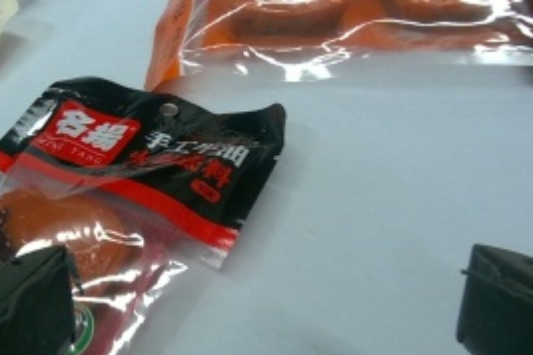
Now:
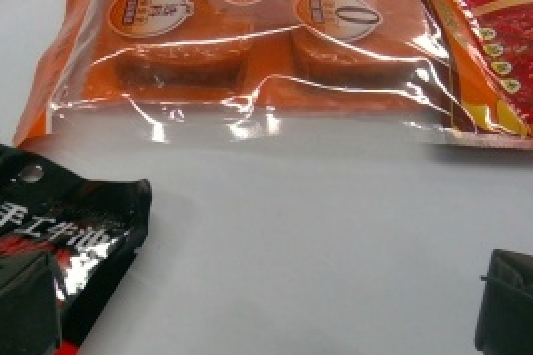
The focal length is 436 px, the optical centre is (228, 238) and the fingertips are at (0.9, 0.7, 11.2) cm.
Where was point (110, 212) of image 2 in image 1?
[245, 133]
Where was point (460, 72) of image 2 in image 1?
out of view
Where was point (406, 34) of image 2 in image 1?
out of view
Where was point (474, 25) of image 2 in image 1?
out of view
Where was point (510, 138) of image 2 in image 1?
out of view
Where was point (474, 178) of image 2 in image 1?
out of view
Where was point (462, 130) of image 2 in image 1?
out of view
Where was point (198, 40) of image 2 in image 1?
out of view
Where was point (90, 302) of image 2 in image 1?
[243, 197]
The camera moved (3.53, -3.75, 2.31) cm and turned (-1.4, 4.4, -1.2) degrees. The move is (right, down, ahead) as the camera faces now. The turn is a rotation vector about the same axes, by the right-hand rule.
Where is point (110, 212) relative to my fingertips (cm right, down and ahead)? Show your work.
In image 1: (245, 133)
Lens distortion: small
Without the rotation = (245, 133) rotated by (1.4, -4.4, 1.2) degrees = (214, 122)
Disparity in x = 214 − 110 = 104 px
Pixels from centre = 214 − 228 = -14 px
Depth = (focal length × move right − pixels from centre × move ahead) / disparity = (436 × 3.53 − (-14) × 2.31) / 104 = (1539.08 − (-32.34)) / 104 = 1571.42 / 104 = 15.1 cm
Right of the camera = (x − centre x) × depth / focal length = (110 − 228) × 15.1 / 436 = -4.1 cm
Down from the camera = (y − centre y) × depth / focal length = (212 − 238) × 15.1 / 436 = -0.9 cm
From the fingertips = (right, down, depth) − fingertips = (-4.1, -0.9, 15.1) − (0.9, 0.7, 11.2) = (-5.0, -1.6, 3.9) cm
Between the fingers? no
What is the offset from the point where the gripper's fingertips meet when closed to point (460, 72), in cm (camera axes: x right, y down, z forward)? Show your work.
In image 1: out of view, so can't triangulate
Depth ≈ 17.4 cm
Right of the camera = (x − centre x) × depth / focal length = (460 − 228) × 17.4 / 436 = 9.3 cm
Down from the camera = (y − centre y) × depth / focal length = (72 − 238) × 17.4 / 436 = -6.6 cm
From the fingertips = (right, down, depth) − fingertips = (9.3, -6.6, 17.4) − (0.9, 0.7, 11.2) = (8.4, -7.3, 6.2) cm
Between the fingers? no
